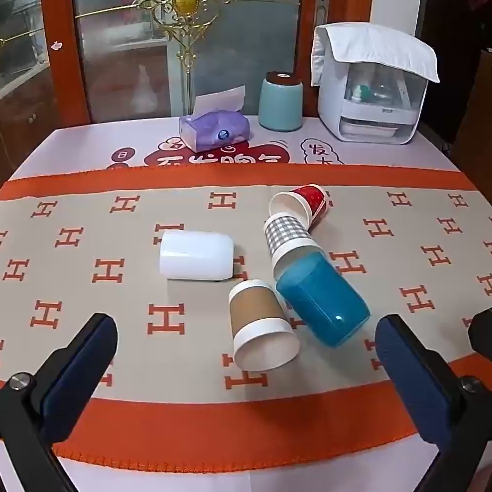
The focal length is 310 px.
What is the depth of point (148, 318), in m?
0.358
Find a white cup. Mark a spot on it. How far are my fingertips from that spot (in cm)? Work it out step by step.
Where the fingertips would meet: at (241, 310), depth ≈ 13.1 cm
White cup: at (196, 262), depth ≈ 37.4 cm
Forward = object depth - fingertip depth = 37.4 - 13.1 = 24.3 cm
Right of the fingertips ≈ -5.6 cm
Down from the fingertips ≈ 0.5 cm
Straight-line distance = √(forward² + right² + down²) = √(24.3² + (-5.6)² + 0.5²) = 24.9 cm
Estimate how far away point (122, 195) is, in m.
0.534
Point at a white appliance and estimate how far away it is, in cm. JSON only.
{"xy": [373, 89], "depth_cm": 63.6}
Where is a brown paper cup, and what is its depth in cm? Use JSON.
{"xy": [262, 324], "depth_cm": 28.5}
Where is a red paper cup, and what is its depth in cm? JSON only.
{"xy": [301, 202], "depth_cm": 42.6}
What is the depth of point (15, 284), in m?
0.374
